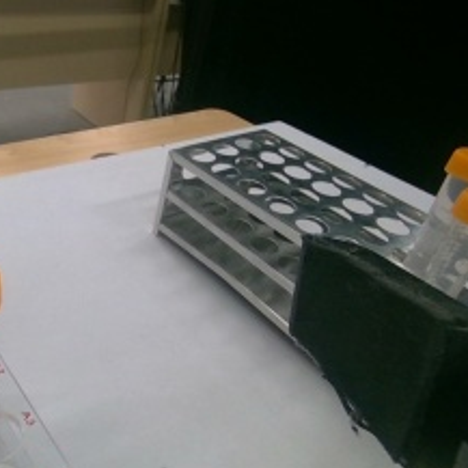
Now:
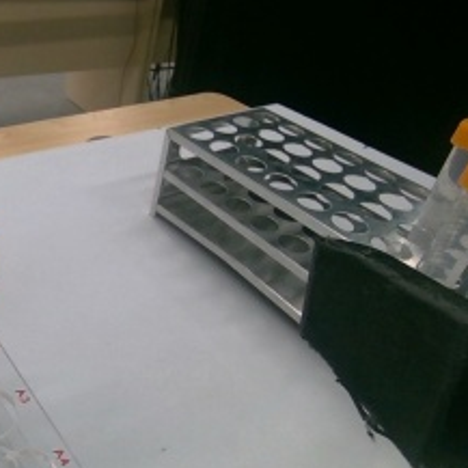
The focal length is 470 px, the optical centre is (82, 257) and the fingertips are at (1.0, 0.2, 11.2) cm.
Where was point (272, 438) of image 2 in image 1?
[270, 457]
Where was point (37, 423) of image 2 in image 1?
[42, 445]
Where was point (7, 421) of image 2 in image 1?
[13, 442]
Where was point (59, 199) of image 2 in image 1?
[64, 217]
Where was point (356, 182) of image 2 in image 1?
[354, 205]
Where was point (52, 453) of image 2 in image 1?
out of view
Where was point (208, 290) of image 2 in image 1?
[208, 309]
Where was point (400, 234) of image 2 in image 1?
[396, 257]
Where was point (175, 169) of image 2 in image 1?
[178, 189]
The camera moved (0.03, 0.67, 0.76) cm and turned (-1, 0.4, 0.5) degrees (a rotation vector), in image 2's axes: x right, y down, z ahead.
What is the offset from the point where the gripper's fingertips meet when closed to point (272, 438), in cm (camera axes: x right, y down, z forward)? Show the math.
Same point in image 1: (270, 457)
Lens distortion: small
With the camera's turn undone = (270, 457) rotated by (1, -0.4, -0.5) degrees = (267, 445)
Shift in y = 445 − 438 = 7 px, too small to triangulate
Depth by eye ≈ 22.7 cm
Right of the camera ≈ 9.3 cm
Down from the camera ≈ 8.9 cm
From the fingertips = (right, down, depth) − fingertips = (9.3, 8.9, 22.7) − (1.0, 0.2, 11.2) = (8.3, 8.7, 11.5) cm
Is that point where the fingertips would close? no
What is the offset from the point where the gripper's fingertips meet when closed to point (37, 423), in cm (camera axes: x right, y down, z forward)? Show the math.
Same point in image 1: (42, 445)
Lens distortion: small
With the camera's turn undone = (42, 445) rotated by (1, -0.4, -0.5) degrees = (41, 436)
Shift in y = 436 − 423 = 13 px
Pixels from centre = 436 − 257 = 179 px
Depth = (focal length × move down − pixels from centre × move ahead) ÷ shift = (470 × 0.67 − 179 × 0.76) ÷ 13 = (314.9 − 136.04) ÷ 13 = 178.86 ÷ 13 = 13.8 cm
Right of the camera = (x − centre x) × depth ÷ focal length = (37 − 82) × 13.8 ÷ 470 = -1.3 cm
Down from the camera = (y − centre y) × depth ÷ focal length = (423 − 257) × 13.8 ÷ 470 = 4.9 cm
From the fingertips = (right, down, depth) − fingertips = (-1.3, 4.9, 13.8) − (1.0, 0.2, 11.2) = (-2.3, 4.7, 2.6) cm
Is that point where the fingertips would close? no
